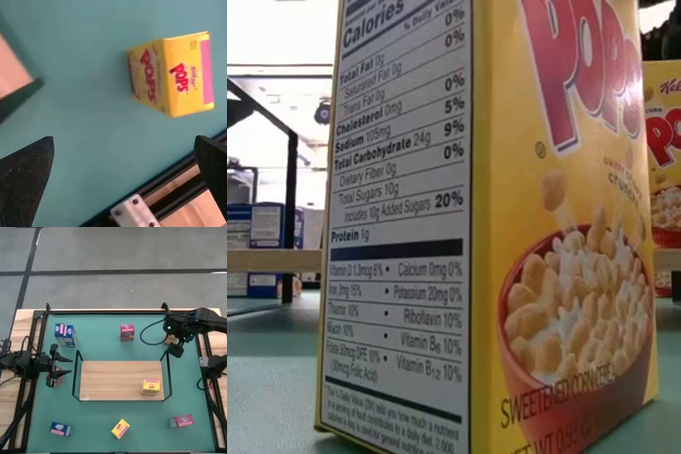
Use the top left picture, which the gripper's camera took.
| the yellow cereal box at pixel (174, 75) L-R distance from jaws (mm; positive means left) | -44 |
| end effector approach distance the yellow cereal box at pixel (174, 75) (mm) | 77 |
